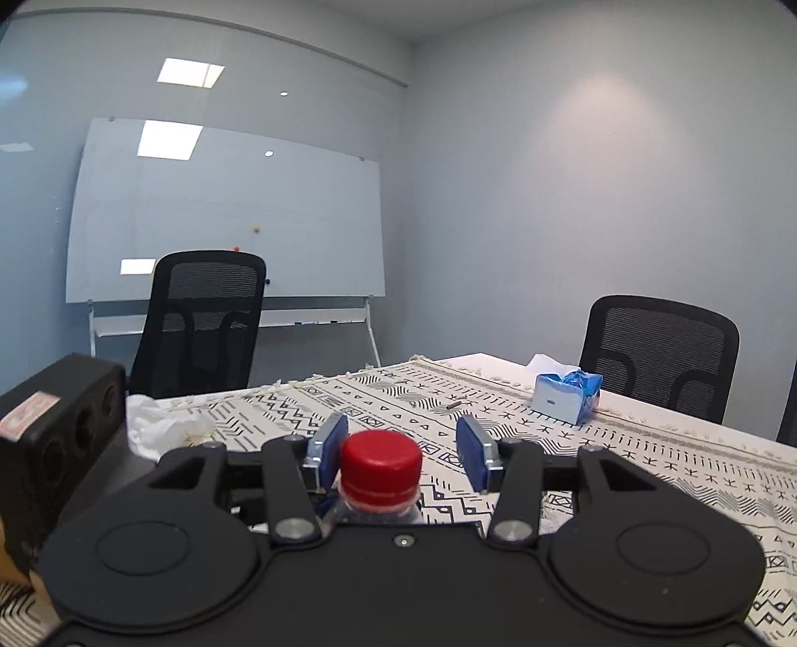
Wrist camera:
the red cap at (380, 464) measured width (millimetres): 27
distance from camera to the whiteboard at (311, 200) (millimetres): 1923
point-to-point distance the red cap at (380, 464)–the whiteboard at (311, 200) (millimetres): 2042
